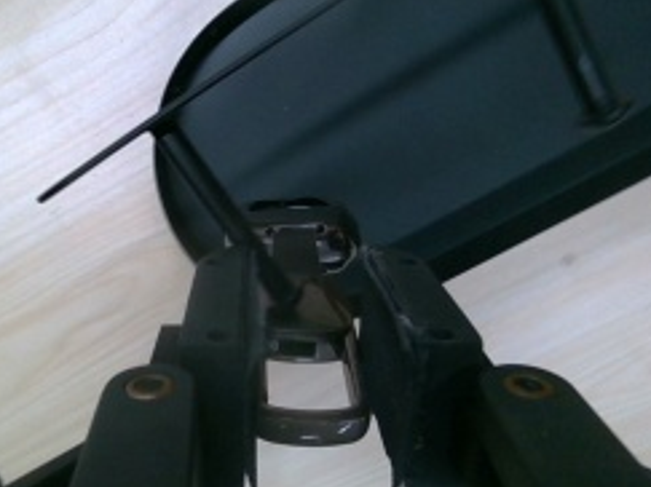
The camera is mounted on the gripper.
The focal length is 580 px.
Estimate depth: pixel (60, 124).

It's roughly 26.5 cm from the lens.

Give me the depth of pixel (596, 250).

The depth is 31.2 cm.

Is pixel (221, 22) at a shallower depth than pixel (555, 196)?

Yes.

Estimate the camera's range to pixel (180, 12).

Pixel (180, 12) sits about 25.9 cm away.

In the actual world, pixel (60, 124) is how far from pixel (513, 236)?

roughly 22.6 cm

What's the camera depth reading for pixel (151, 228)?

That's 28.3 cm.

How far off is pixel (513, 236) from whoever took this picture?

It's 29.8 cm away.

